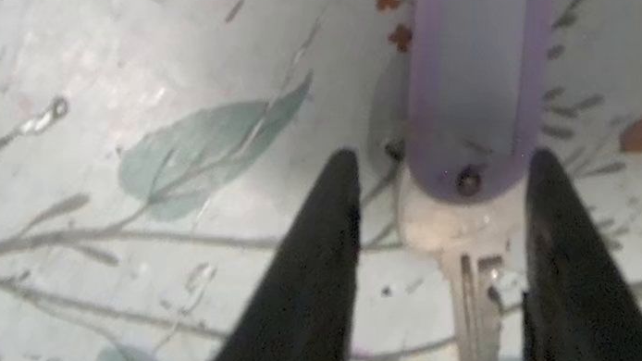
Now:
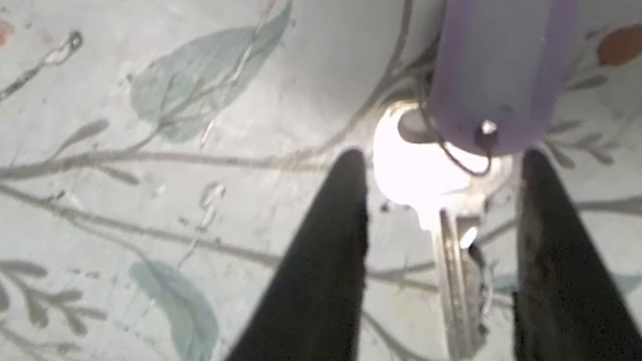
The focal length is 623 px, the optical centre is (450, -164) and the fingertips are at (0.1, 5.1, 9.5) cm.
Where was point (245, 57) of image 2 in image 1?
[254, 132]
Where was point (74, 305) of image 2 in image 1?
out of view
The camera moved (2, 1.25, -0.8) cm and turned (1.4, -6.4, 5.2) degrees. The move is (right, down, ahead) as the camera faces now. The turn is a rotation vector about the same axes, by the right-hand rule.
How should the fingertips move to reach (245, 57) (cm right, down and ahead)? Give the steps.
Same point in image 1: (254, 132)
Lens distortion: small
Without the rotation = (254, 132) rotated by (-1.4, 6.4, -5.2) degrees = (354, 156)
Disparity in x = 354 − 245 = 109 px
Pixels from centre = 354 − 450 = -96 px
Depth = (focal length × move right − pixels from centre × move ahead) ÷ disparity = (623 × 2 − (-96) × (-0.8)) ÷ 109 = (1246 − 76.8) ÷ 109 = 1169.2 ÷ 109 = 10.7 cm
Right of the camera ≈ -3.5 cm
Down from the camera ≈ 3.6 cm
Offset = (right, down, depth) − fingertips = (-3.5, 3.6, 10.7) − (0.1, 5.1, 9.5) = (-3.6, -1.5, 1.2) cm
Between the fingers? no
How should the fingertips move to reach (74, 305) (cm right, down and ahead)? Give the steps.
Same point in image 1: out of view, so can't triangulate
Depth ≈ 11.4 cm
Right of the camera ≈ -6.9 cm
Down from the camera ≈ 8.0 cm
Offset = (right, down, depth) − fingertips = (-6.9, 8.0, 11.4) − (0.1, 5.1, 9.5) = (-7.0, 2.9, 1.9) cm
Between the fingers? no
